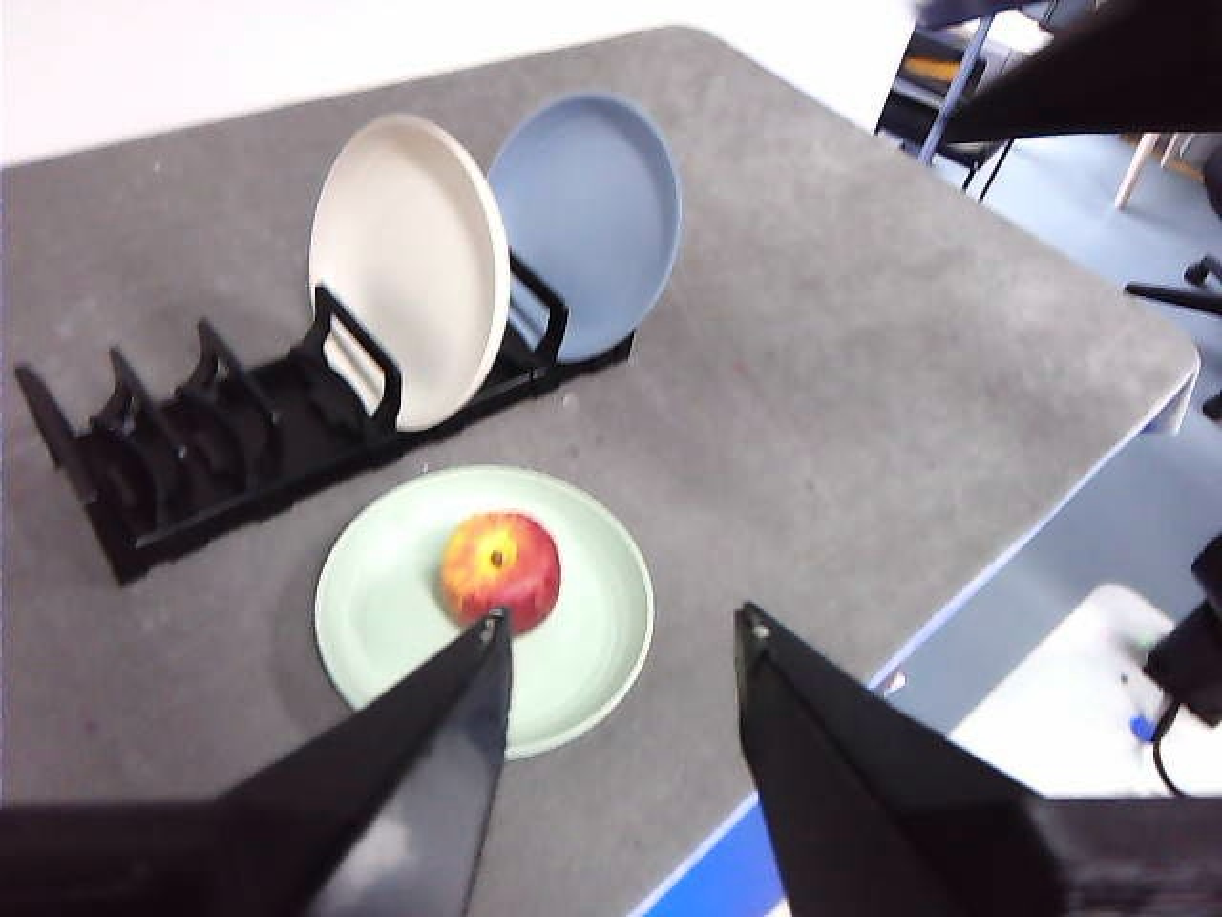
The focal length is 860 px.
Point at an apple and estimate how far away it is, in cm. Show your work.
Location: (499, 562)
Opposite edges: (442, 574), (560, 574)
Size in pixels = 560 - 442 = 118 px
Actual size: about 6.9 cm
Distance = focal length * actual size / size in pixels = 860 * 6.9 / 118 = 50.3 cm
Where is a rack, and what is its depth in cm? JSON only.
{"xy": [226, 459], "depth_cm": 56.7}
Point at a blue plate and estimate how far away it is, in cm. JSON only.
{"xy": [583, 176], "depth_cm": 68.0}
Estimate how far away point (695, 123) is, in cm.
102.6
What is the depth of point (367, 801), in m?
0.078
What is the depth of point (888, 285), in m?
0.867
